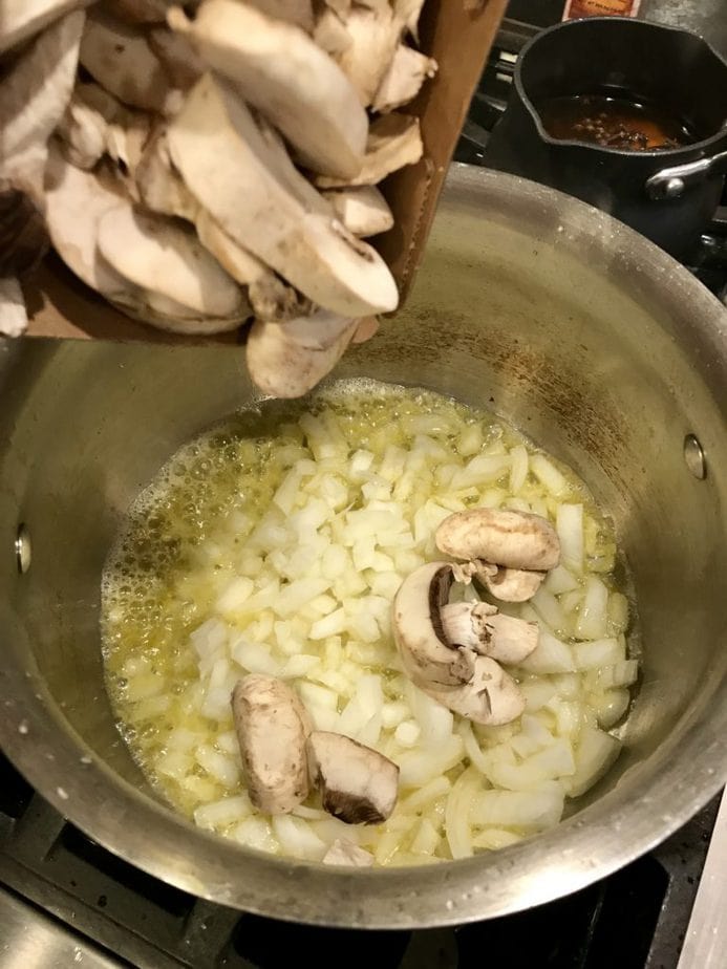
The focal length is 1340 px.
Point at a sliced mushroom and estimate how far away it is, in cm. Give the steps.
Location: (272, 207)
Opposite edges: (182, 110), (372, 311)
Apparent size = sqrt((372 - 182)^2 + (311 - 110)^2) = 277 px
True size: about 5.5 cm
Depth = focal length * true size / apparent size = 1340 * 5.5 / 277 = 26.6 cm
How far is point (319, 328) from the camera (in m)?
0.288
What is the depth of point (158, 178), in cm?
27.1
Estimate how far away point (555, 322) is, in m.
0.378
